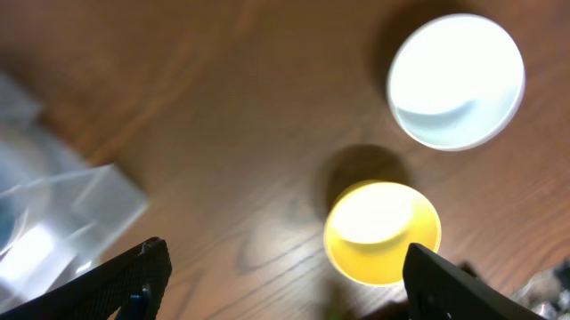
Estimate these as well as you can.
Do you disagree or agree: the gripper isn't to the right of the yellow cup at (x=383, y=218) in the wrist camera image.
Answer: agree
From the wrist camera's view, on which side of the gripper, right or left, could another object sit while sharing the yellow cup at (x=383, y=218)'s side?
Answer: right
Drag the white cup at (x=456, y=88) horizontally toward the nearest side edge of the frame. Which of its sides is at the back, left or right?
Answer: left
